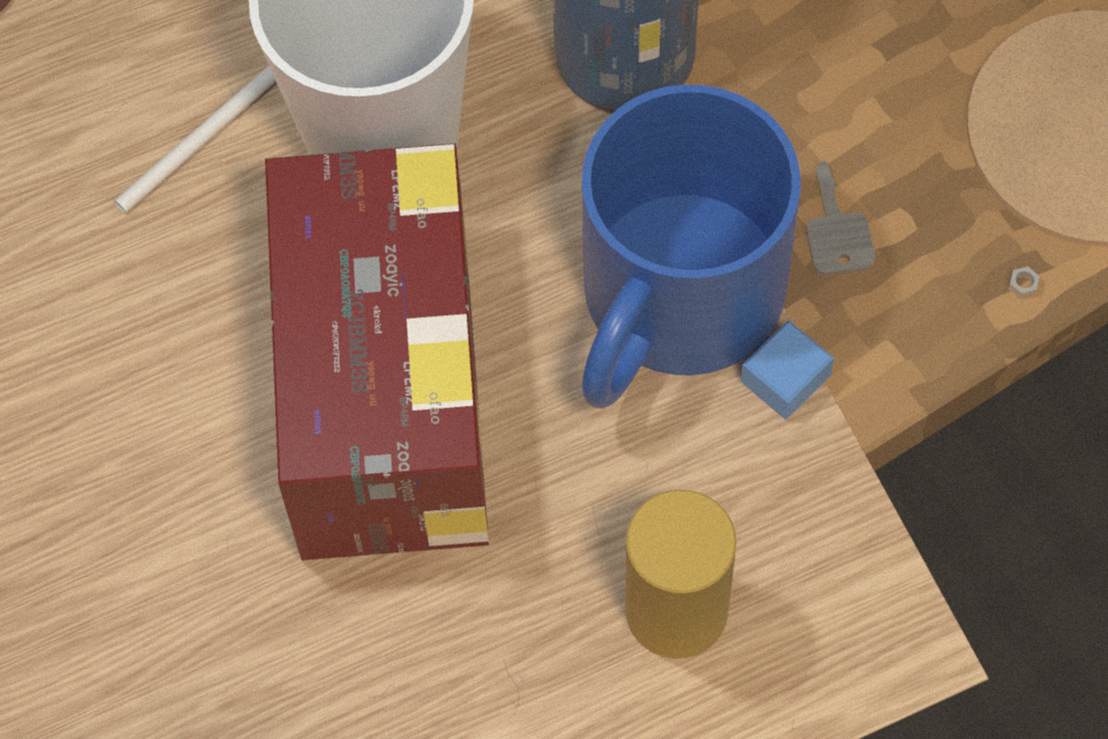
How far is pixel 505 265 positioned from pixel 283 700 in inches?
7.12

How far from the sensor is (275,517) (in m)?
0.962

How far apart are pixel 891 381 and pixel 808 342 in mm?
36

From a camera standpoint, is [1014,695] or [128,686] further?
[1014,695]

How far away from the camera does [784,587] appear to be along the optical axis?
94.8 centimetres

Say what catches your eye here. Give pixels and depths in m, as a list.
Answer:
- block (787, 369): 0.963 m
- cup (368, 60): 1.010 m

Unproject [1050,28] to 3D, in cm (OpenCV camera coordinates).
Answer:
(18.7, -12.8, 103.4)

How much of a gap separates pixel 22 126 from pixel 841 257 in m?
0.310

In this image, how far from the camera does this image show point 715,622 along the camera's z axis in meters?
0.918

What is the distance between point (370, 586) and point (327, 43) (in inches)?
7.79

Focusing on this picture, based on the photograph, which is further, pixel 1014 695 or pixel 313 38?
pixel 1014 695

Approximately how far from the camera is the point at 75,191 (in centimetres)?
101.7

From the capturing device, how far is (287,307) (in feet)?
2.997

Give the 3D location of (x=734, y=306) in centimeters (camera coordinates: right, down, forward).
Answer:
(6.2, -2.1, 93.6)

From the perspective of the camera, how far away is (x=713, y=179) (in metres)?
0.992

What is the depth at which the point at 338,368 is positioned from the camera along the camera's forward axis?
904 mm

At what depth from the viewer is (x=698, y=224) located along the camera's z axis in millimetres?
1002

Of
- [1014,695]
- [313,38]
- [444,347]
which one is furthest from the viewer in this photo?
[1014,695]
